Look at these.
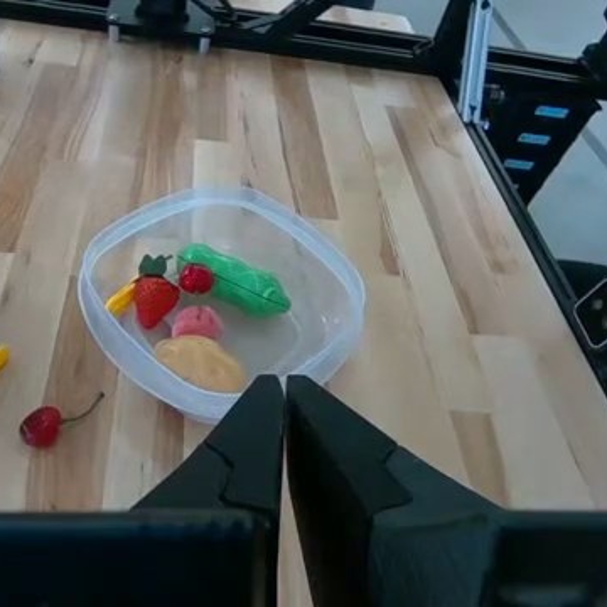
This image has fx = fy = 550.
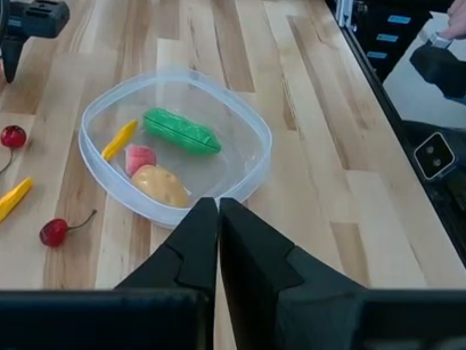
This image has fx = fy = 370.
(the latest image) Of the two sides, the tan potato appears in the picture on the left.
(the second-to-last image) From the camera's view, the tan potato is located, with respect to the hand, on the left.
